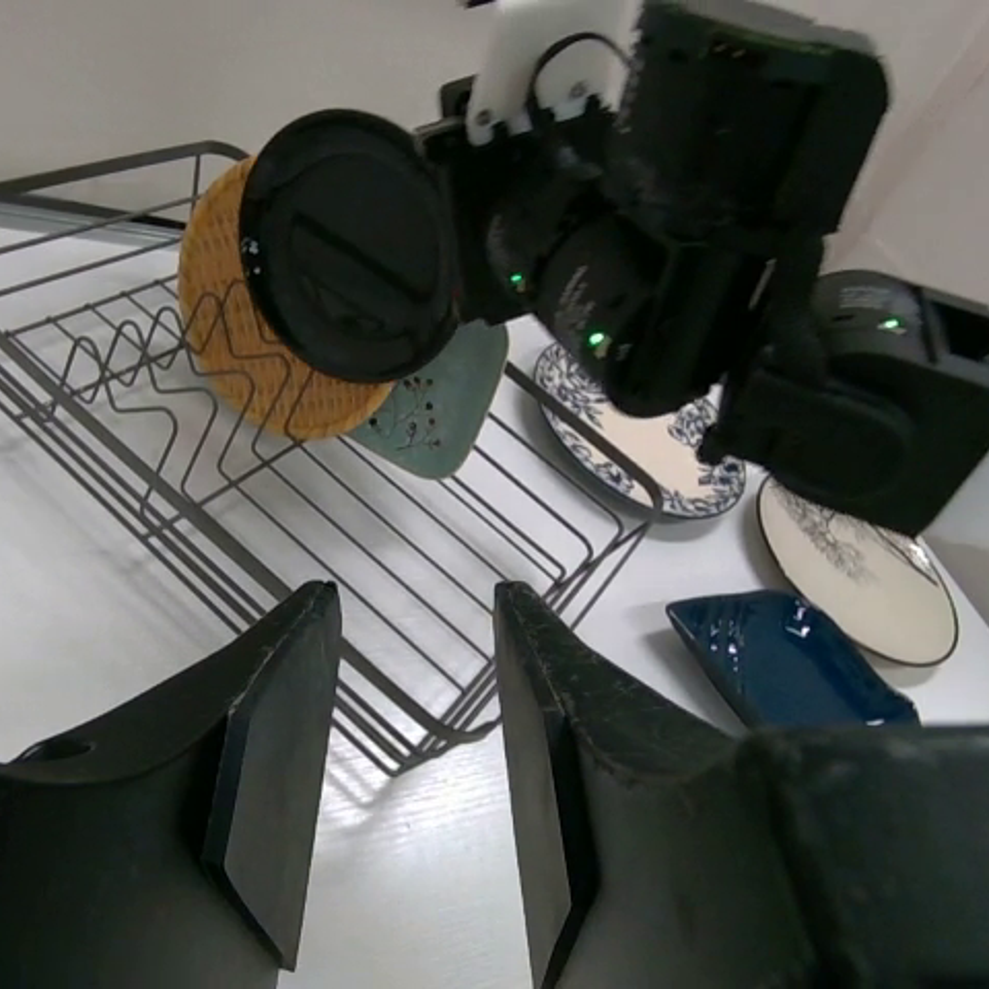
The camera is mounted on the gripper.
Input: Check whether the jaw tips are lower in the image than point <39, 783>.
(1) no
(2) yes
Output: 1
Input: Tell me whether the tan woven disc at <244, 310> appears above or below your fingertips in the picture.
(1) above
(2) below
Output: 1
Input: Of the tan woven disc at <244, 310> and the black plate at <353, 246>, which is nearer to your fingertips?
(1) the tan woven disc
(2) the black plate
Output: 2
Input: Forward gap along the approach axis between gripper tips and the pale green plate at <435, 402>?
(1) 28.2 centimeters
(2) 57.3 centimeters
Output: 1
